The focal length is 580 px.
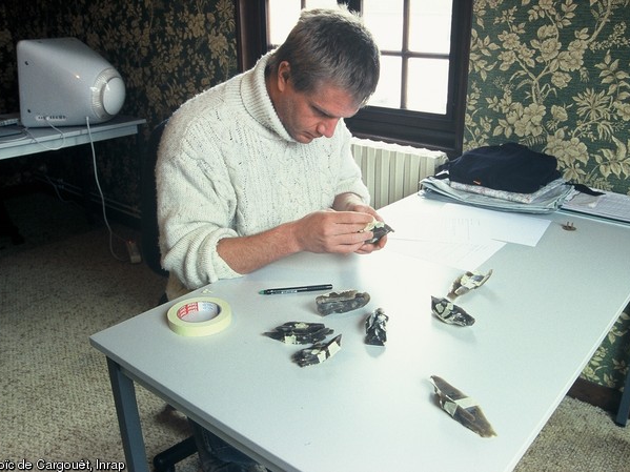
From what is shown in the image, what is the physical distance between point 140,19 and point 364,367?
8.42 ft

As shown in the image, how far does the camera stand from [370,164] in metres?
2.15

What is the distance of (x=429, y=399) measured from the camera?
2.72 feet

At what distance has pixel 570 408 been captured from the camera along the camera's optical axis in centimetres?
192

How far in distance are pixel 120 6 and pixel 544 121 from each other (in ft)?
7.43

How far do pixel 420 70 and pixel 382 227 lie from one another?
1.19m

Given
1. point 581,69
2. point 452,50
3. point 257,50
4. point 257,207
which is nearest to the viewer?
point 257,207

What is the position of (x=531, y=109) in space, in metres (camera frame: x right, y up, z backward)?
(0.67, 0.39, -1.78)

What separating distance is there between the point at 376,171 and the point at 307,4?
84 centimetres

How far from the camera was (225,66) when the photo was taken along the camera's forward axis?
104 inches

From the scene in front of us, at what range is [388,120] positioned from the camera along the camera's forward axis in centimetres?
228

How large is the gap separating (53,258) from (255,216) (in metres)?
2.12

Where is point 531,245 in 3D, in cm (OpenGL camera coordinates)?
(52, -2, -137)

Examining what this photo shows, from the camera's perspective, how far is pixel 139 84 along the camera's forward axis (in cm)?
308

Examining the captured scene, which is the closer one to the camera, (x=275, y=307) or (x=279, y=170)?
(x=275, y=307)

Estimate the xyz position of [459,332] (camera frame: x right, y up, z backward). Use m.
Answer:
(0.25, -0.17, -1.01)

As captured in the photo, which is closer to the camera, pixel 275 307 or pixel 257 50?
pixel 275 307

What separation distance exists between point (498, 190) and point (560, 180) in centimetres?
20

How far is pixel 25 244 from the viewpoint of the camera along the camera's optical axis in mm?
3267

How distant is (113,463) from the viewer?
1.69m

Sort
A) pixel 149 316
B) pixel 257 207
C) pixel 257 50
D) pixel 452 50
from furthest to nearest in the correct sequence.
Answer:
pixel 257 50, pixel 452 50, pixel 257 207, pixel 149 316

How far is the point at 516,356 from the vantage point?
0.93m
